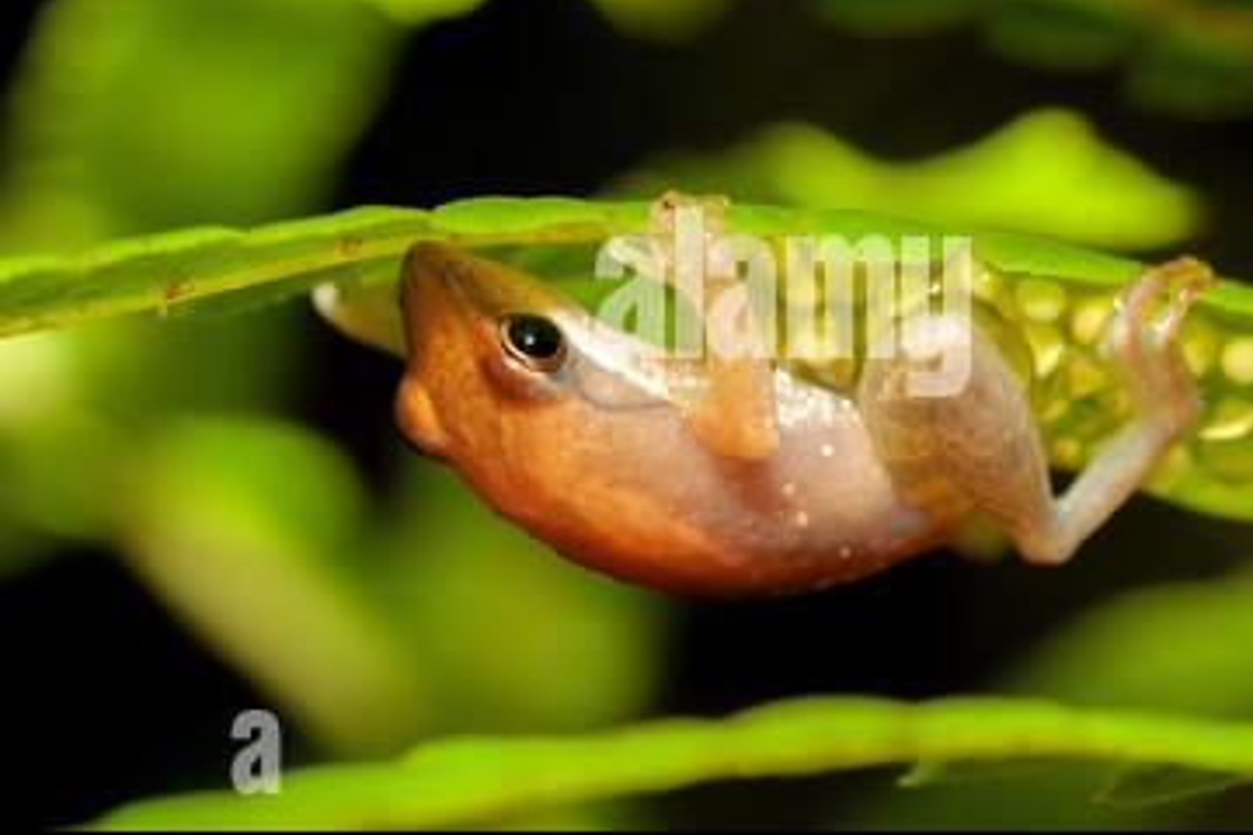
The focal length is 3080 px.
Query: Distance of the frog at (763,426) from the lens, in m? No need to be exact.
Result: It's about 0.09 metres away.
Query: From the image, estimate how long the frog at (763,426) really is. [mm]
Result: around 23 millimetres
